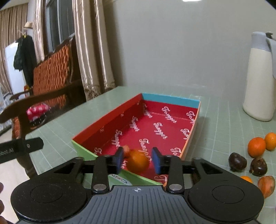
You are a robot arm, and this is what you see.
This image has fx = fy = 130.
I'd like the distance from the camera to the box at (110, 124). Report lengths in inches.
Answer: Roughly 10.5 inches
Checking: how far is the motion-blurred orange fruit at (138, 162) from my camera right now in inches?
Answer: Roughly 5.4 inches
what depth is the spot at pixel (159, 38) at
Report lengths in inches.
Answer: Roughly 18.7 inches
